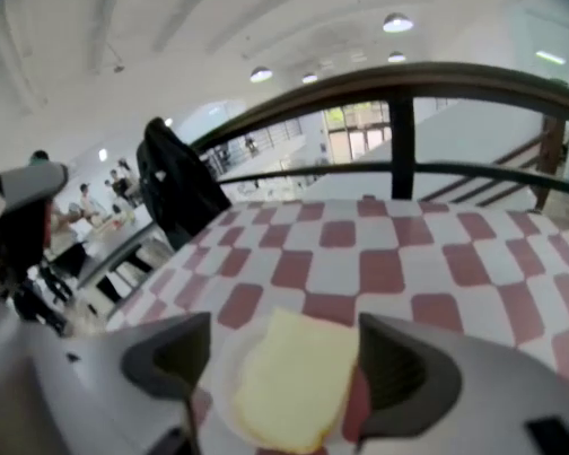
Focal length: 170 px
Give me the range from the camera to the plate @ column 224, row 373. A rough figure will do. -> The camera is separated from the plate @ column 224, row 373 by 0.17 meters.
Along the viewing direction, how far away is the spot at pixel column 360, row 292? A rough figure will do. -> The depth of the spot at pixel column 360, row 292 is 0.21 meters.
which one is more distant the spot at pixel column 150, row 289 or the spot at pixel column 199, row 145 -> Ranking the spot at pixel column 150, row 289 and the spot at pixel column 199, row 145 by depth, the farther comes out as the spot at pixel column 199, row 145.
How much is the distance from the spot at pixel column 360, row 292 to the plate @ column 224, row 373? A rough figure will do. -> As the crow flies, the spot at pixel column 360, row 292 to the plate @ column 224, row 373 is 0.21 meters.
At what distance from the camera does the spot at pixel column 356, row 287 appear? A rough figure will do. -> The distance from the camera to the spot at pixel column 356, row 287 comes out to 0.22 meters.
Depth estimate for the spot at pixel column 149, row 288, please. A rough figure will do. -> Along the camera's viewing axis, the spot at pixel column 149, row 288 is 0.36 meters out.
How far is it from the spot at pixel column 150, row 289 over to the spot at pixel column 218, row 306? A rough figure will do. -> From the spot at pixel column 150, row 289 to the spot at pixel column 218, row 306 it is 0.25 meters.
